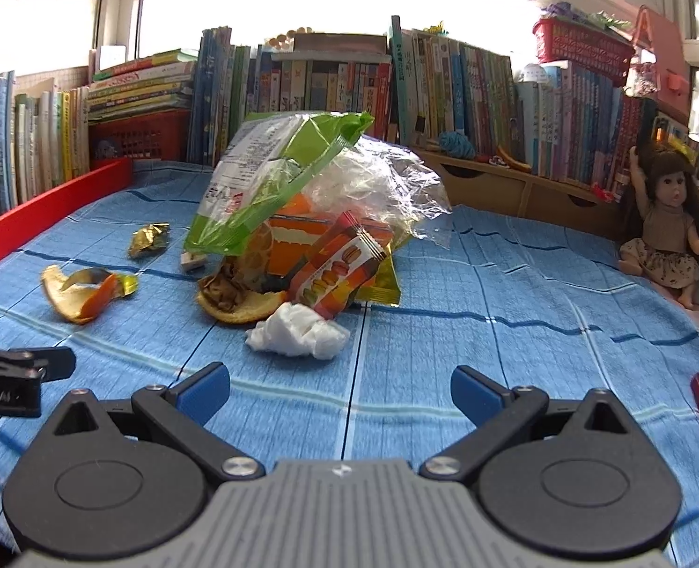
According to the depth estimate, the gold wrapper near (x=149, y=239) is 0.311 m from the camera.
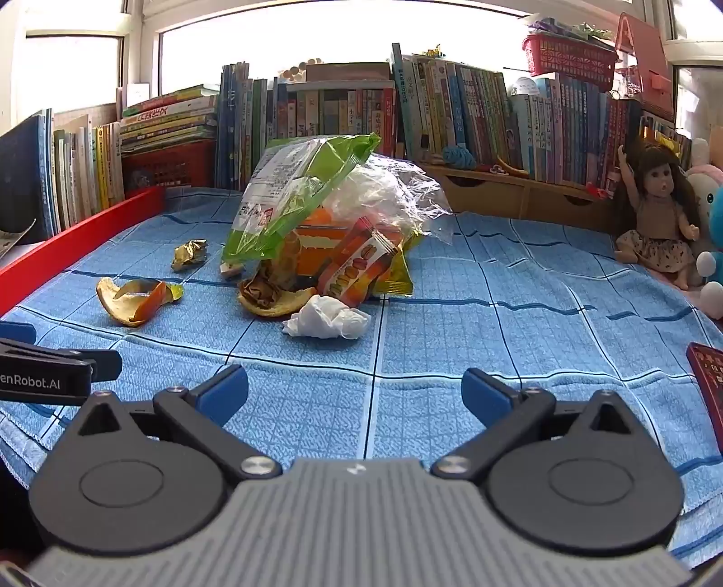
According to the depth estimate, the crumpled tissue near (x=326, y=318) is 0.251 m from the camera.
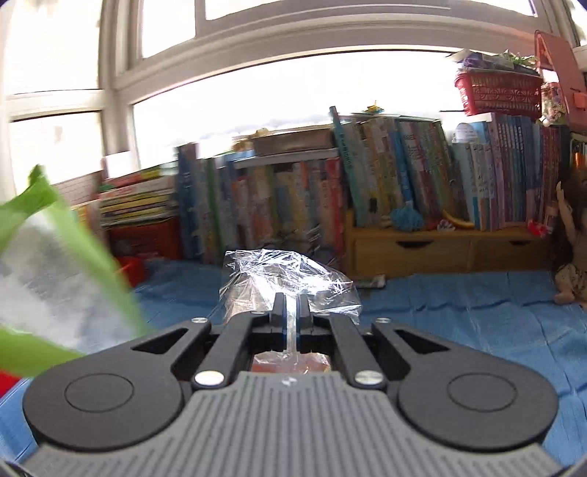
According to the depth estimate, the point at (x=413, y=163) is 0.492 m from the camera.
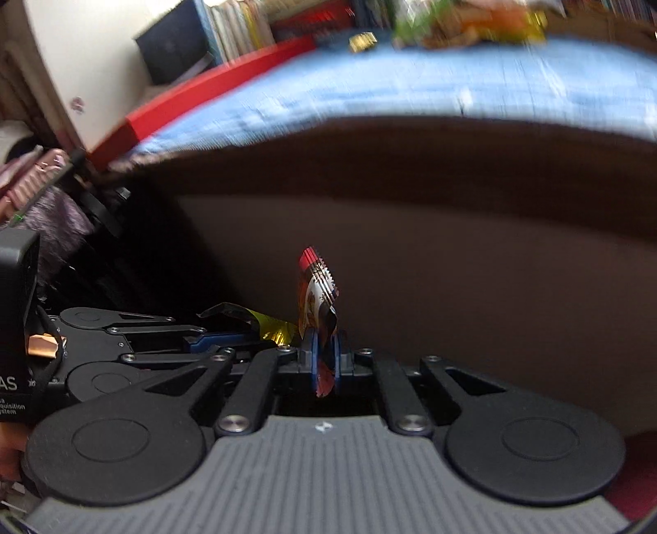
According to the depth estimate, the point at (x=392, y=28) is 0.551 m from the camera.
